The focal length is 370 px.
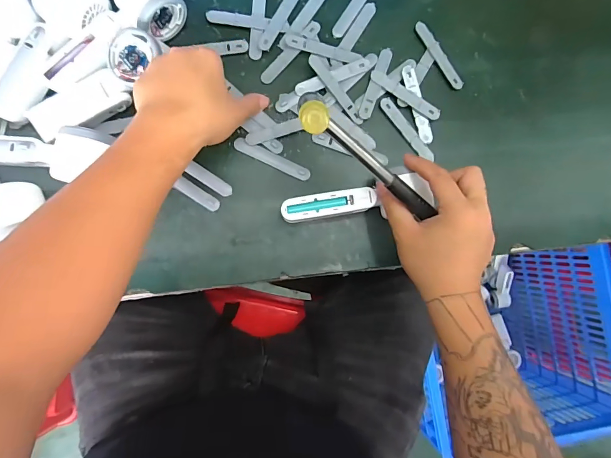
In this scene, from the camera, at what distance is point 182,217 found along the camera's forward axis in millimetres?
424

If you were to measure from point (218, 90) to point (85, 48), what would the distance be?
0.514 ft

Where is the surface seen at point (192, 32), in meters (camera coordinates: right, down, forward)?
(-0.134, -0.234, 0.437)

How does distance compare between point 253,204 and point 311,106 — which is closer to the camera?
point 311,106

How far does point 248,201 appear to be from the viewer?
428 mm

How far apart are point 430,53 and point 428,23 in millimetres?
39

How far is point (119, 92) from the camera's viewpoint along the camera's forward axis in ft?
1.323

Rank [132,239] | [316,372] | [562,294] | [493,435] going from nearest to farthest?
[132,239], [493,435], [316,372], [562,294]

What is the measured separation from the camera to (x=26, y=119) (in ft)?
1.308

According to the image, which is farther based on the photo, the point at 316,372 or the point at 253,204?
the point at 316,372

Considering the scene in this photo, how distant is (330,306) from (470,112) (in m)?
0.330

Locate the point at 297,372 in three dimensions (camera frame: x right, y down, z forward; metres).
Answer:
(-0.011, 0.185, 0.473)

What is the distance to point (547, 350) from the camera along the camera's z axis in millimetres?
1070

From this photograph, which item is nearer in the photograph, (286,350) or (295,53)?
(295,53)

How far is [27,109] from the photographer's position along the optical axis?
0.394m

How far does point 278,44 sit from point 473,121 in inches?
10.21

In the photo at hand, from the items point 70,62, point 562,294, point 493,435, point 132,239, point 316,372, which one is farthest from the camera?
point 562,294

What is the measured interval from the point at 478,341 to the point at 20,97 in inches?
20.48

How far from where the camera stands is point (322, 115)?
0.298m

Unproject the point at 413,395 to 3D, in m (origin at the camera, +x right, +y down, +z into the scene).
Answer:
(0.154, 0.237, 0.523)

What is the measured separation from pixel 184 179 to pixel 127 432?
29.4 cm

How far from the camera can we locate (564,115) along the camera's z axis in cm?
46.6

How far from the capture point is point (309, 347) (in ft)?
1.688
